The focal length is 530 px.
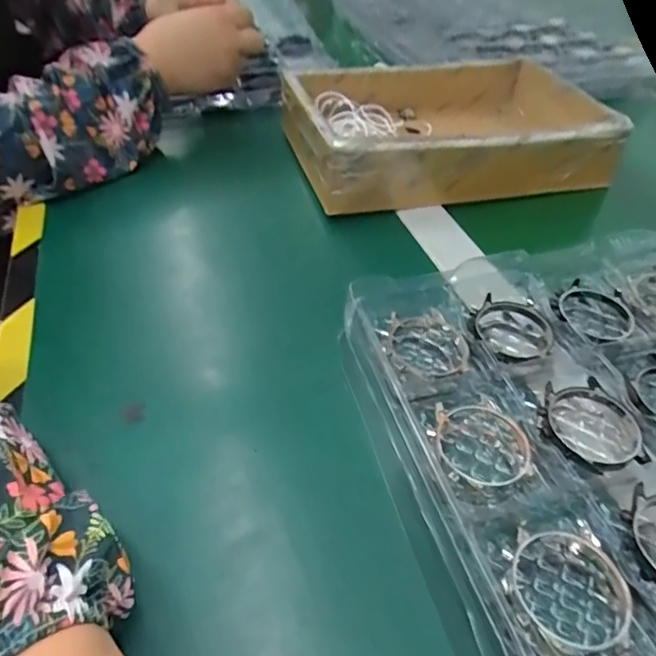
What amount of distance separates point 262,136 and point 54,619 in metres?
0.528

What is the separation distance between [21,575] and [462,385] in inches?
8.53

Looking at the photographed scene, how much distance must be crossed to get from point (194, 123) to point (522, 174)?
376mm

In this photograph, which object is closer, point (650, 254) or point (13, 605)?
point (13, 605)

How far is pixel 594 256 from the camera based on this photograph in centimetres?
36.3

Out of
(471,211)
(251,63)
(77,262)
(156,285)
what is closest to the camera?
(471,211)

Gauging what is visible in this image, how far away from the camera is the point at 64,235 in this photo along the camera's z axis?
1.623ft

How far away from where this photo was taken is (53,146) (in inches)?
18.21

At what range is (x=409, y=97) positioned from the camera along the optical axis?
0.599m

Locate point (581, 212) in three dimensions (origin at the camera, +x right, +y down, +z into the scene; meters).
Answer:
(0.250, -0.114, 0.526)

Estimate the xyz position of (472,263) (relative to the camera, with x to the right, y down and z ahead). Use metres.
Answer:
(0.097, -0.043, 0.357)

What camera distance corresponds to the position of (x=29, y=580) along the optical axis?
18.0 cm

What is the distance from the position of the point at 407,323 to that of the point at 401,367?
0.121 ft

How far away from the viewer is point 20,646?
16.7 centimetres

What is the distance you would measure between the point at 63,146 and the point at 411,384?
0.379 meters

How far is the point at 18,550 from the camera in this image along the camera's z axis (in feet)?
0.602

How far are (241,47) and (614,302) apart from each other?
1.574ft

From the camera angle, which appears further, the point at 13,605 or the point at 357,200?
the point at 357,200

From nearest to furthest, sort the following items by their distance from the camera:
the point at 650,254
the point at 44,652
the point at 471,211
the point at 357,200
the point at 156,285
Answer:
1. the point at 44,652
2. the point at 650,254
3. the point at 357,200
4. the point at 471,211
5. the point at 156,285

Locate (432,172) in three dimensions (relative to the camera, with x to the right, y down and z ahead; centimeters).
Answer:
(8.7, -12.9, 44.3)

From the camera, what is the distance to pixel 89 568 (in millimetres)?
195

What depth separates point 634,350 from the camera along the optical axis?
1.047 ft

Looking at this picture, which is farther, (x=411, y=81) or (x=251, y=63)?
(x=251, y=63)
